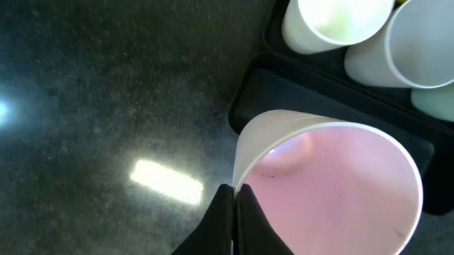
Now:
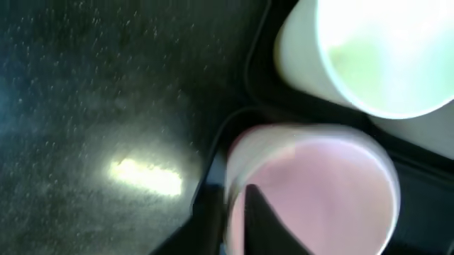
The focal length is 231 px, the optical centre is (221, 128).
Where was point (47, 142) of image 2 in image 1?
[136, 82]
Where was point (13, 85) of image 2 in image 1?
[122, 46]
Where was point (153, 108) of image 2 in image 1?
[202, 63]
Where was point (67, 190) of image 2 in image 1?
[145, 114]
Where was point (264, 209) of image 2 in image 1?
on the gripper
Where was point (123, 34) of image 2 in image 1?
[187, 17]
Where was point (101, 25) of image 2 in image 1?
[175, 12]
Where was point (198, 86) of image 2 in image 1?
[231, 50]
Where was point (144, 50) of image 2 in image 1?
[198, 28]
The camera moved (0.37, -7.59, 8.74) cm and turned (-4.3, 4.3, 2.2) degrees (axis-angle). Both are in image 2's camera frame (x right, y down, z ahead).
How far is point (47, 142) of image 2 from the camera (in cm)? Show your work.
In image 1: (136, 82)
Lens distortion: small
With the camera's turn undone = (136, 82) rotated by (4.3, -4.3, -2.2) degrees = (112, 66)
Parallax in y = 66 - 142 = -76 px
Pixels from centre = 66 - 128 = -62 px
Depth = (focal length * move down - pixels from centre * move ahead) / parallax = (231 * (-7.59) - (-62) * 8.74) / (-76) = (-1753.29 - (-541.88)) / (-76) = -1211.41 / (-76) = 15.9 cm
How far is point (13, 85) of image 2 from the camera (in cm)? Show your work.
In image 1: (122, 46)
Lens distortion: small
With the camera's turn undone = (122, 46) rotated by (4.3, -4.3, -2.2) degrees = (94, 27)
Parallax in x = 94 - 13 = 81 px
Pixels from centre = 94 - 221 = -127 px
Depth = (focal length * move right - pixels from centre * move ahead) / parallax = (231 * 0.37 - (-127) * 8.74) / 81 = (85.47 - (-1109.98)) / 81 = 1195.45 / 81 = 14.8 cm
